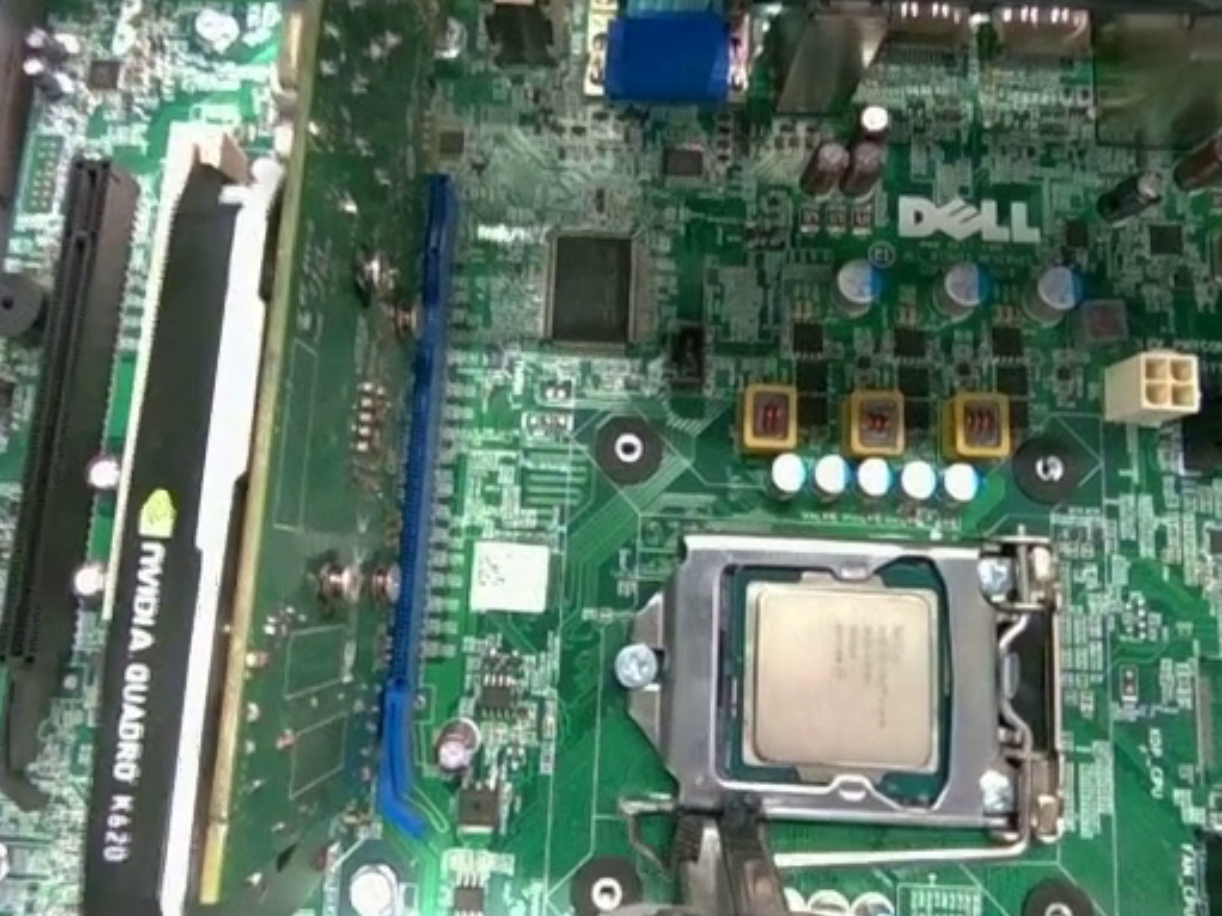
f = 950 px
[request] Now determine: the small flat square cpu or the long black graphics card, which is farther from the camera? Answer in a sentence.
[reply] As for the small flat square cpu and the long black graphics card, the farther away is the small flat square cpu.
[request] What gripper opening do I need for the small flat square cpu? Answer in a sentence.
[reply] The breadth of the small flat square cpu is about 3.2 centimeters.
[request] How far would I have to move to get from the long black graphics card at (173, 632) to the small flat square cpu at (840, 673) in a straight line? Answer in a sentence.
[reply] A string stretched from the long black graphics card to the small flat square cpu would measure 10.7 centimeters.
